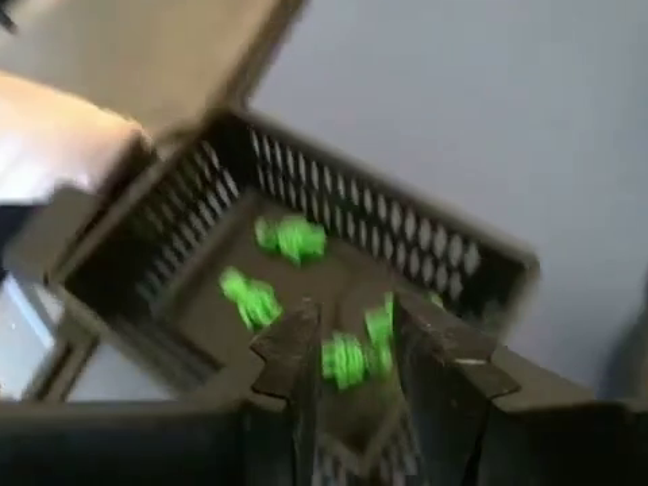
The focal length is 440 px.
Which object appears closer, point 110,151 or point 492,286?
point 492,286

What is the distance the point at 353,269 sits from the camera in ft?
0.71

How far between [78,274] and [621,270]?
241mm

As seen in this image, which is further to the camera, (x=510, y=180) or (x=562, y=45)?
(x=562, y=45)

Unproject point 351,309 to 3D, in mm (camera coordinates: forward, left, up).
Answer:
(209, -13, -32)

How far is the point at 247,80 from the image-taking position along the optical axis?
277 millimetres

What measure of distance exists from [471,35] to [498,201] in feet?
0.39

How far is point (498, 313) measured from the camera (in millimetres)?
158

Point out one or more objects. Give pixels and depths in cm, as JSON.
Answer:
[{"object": "green tray", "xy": [353, 203], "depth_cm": 19.3}, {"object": "green trinket", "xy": [344, 358], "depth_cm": 19.1}]

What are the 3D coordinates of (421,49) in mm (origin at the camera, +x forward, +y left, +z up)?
(276, -61, 121)

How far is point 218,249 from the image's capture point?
0.744 feet

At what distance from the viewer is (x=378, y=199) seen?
0.591 feet

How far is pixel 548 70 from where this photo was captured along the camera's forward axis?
0.26 meters

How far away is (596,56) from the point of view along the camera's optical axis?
0.26 metres

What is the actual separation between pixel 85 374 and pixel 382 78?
0.23 meters

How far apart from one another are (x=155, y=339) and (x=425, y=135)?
0.18 meters

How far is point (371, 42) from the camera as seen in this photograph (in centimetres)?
28.2

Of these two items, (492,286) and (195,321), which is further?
(195,321)
